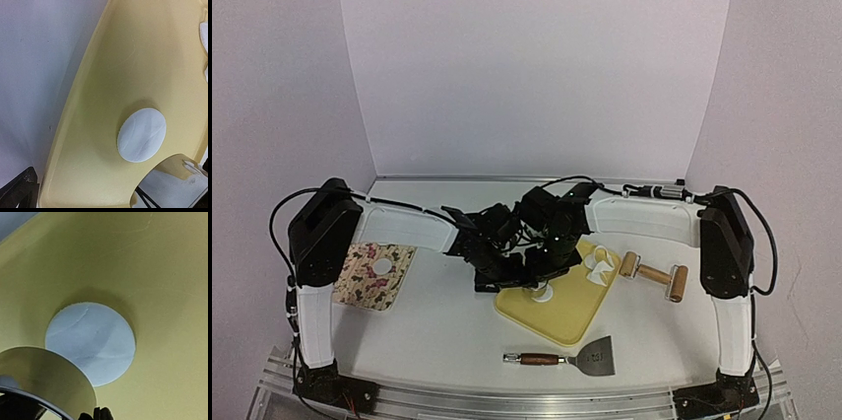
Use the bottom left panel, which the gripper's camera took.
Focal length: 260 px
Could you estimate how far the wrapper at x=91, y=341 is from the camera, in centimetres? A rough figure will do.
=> about 16 cm
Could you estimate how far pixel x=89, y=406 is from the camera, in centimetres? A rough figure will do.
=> about 10 cm
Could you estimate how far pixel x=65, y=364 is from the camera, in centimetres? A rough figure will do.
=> about 10 cm
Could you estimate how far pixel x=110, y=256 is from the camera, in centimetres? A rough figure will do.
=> about 14 cm
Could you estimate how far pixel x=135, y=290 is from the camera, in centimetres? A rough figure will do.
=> about 15 cm
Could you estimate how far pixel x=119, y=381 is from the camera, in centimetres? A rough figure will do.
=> about 17 cm
